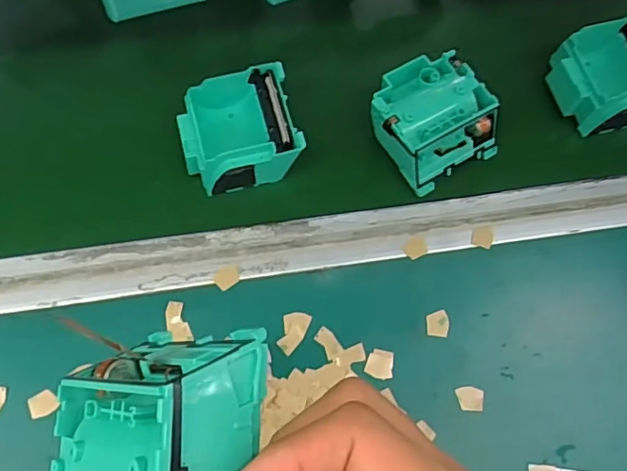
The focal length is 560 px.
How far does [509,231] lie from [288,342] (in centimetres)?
17.0

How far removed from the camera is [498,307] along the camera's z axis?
0.367 metres

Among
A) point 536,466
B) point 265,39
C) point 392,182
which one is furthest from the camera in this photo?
point 265,39

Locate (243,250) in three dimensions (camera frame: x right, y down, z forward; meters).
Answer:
(-0.047, 0.010, 0.377)

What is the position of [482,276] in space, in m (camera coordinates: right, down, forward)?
(0.114, 0.028, 0.377)

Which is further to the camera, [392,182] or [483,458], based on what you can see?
[392,182]

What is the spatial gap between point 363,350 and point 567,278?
0.478 feet

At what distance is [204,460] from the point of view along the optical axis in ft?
0.538

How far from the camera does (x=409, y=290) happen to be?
1.213 feet

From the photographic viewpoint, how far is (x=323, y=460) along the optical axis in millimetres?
160

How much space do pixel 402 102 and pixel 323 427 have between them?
281 millimetres

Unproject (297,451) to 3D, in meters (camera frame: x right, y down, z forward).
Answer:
(-0.005, 0.062, 0.161)

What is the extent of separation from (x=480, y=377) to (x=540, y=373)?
3.8 cm

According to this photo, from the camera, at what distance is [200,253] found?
14.77 inches

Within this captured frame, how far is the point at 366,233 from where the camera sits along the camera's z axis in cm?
38.4

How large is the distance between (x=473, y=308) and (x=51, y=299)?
0.900 ft

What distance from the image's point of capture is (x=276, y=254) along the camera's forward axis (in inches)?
14.82

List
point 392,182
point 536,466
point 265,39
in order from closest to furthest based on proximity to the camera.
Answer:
point 536,466
point 392,182
point 265,39

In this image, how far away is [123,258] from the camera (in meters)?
0.373

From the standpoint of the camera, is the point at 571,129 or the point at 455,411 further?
the point at 571,129

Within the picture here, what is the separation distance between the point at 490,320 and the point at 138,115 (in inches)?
11.73

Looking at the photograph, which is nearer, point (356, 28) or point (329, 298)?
point (329, 298)

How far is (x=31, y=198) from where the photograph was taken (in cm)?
41.7
